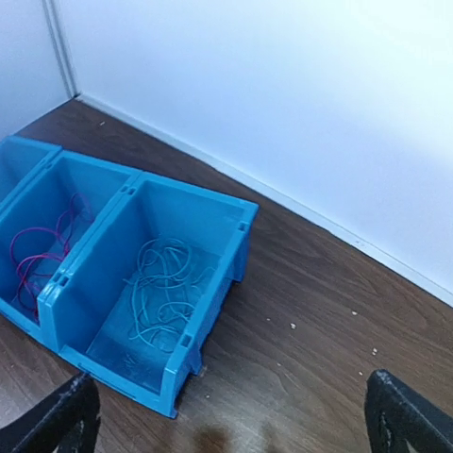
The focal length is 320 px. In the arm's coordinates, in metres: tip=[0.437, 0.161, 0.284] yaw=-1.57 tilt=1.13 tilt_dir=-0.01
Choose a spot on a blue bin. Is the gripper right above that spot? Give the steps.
Blue bin: pixel (89, 325)
Where the gripper would land: (229, 438)
Gap right in the image ≈ -0.166 m
Gap up in the image ≈ 0.118 m
Image right, in the arm's axes = (cos(yaw), sin(yaw)) = (cos(-1.57), sin(-1.57)) = (0.001, -1.000)
Image up, in the arm's axes = (-sin(yaw), cos(yaw)) = (1.000, 0.001)
Move = gap right * image right + gap up * image up = -0.166 * (0.001, -1.000) + 0.118 * (1.000, 0.001) = (0.118, 0.166) m
New position = tip + move = (0.437, 0.161) + (0.118, 0.166) = (0.555, 0.327) m
Length of the move = sqrt(0.118^2 + 0.166^2) = 0.204 m
Lined up (within 0.02 m)? 0.204 >= 0.02, so no
